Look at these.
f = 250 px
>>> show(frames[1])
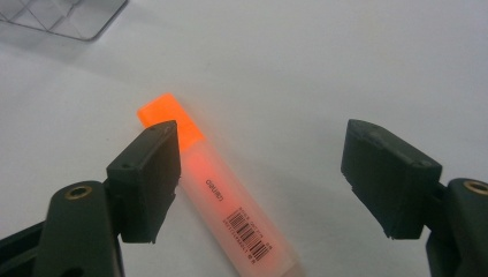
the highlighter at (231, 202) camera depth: 0.116 meters
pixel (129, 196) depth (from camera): 0.068 meters
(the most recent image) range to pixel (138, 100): 0.166 meters
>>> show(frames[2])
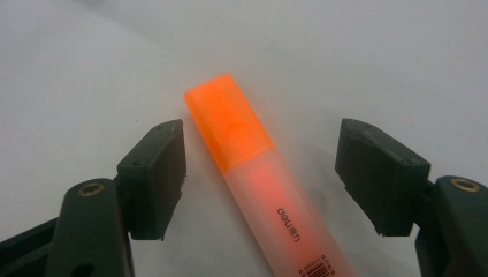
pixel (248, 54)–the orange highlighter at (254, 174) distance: 0.070 meters
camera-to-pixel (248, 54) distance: 0.134 meters
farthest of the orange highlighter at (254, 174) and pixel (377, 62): Pixel (377, 62)
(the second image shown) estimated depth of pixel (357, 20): 0.146 meters
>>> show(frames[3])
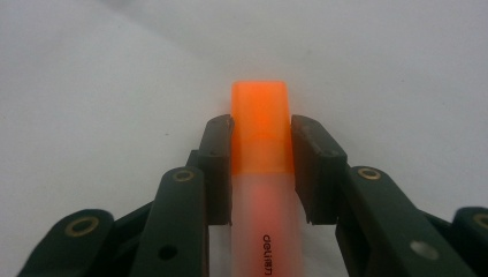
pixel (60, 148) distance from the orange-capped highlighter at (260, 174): 0.088 meters
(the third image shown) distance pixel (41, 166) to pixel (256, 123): 0.092 meters
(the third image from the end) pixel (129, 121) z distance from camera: 0.158 meters
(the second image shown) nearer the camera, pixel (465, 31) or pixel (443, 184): Pixel (443, 184)
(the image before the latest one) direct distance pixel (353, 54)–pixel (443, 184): 0.093 meters
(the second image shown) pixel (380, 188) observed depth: 0.074 meters
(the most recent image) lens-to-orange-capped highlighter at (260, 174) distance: 0.086 meters
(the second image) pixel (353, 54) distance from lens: 0.136 meters
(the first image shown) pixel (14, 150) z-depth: 0.153 meters
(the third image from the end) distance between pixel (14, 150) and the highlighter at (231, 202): 0.142 meters
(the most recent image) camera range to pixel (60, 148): 0.107 meters
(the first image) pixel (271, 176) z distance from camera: 0.137 meters
